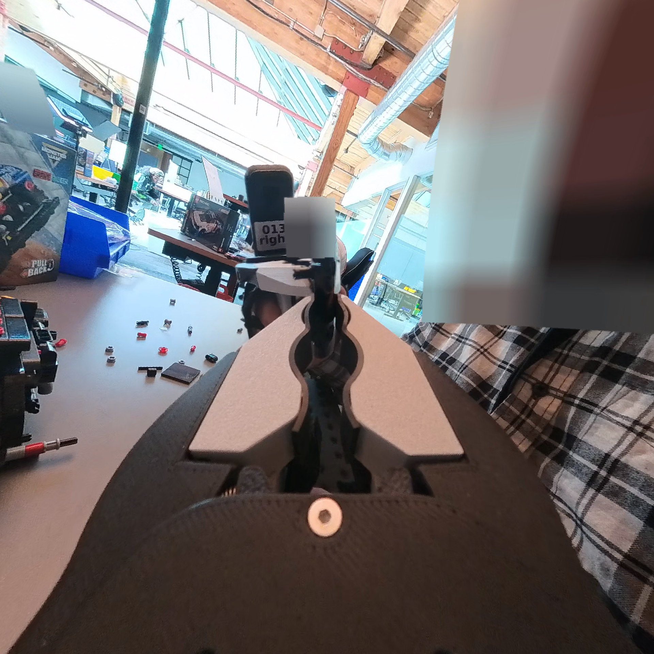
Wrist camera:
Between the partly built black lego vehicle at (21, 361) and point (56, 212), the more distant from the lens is point (56, 212).
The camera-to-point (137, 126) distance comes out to 119.7 cm.
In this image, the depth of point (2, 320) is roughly 16.2 cm.
